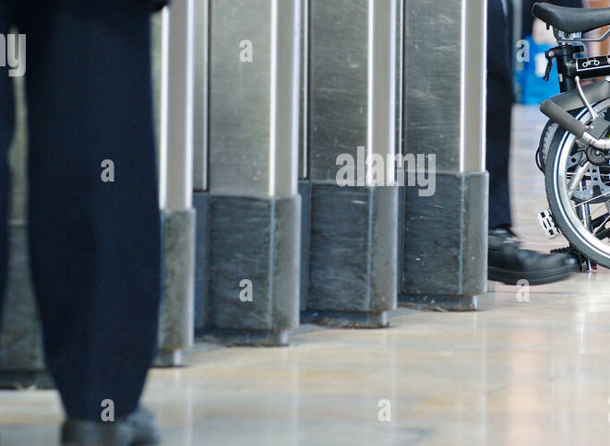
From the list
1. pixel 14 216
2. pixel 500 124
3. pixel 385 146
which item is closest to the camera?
pixel 14 216

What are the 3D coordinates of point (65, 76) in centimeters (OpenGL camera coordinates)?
(-28, 17, -478)

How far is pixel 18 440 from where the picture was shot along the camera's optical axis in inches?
195

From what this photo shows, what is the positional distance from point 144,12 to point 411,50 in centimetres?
287

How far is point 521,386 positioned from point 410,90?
1973mm

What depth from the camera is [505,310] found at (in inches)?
299

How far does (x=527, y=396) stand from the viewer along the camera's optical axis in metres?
5.65

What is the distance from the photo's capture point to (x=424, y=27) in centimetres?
770

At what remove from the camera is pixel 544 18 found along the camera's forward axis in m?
8.86

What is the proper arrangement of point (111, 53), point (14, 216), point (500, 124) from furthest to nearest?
1. point (500, 124)
2. point (14, 216)
3. point (111, 53)

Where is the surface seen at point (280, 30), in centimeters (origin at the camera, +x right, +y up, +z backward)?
(-4, 31, -661)

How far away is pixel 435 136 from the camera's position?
25.2 ft

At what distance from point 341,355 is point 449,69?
53.4 inches

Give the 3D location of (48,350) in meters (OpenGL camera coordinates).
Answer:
(-0.31, -0.15, -4.89)

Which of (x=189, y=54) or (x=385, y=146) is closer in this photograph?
(x=189, y=54)

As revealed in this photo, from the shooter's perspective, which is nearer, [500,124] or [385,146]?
[385,146]

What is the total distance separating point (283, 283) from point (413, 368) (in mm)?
497

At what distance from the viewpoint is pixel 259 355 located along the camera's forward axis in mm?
6425

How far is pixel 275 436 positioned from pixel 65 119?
52 cm

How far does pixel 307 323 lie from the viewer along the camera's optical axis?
7.19 metres

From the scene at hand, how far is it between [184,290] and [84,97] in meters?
1.31

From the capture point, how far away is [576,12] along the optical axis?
879 centimetres
